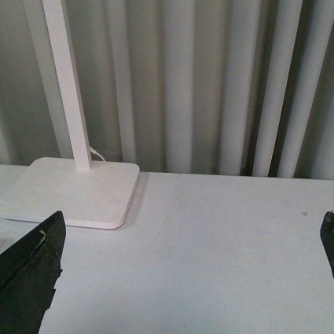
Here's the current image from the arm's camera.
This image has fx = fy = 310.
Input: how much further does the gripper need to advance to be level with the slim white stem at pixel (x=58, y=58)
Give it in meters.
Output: 0.370 m.
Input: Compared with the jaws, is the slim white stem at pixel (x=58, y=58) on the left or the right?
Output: Left.
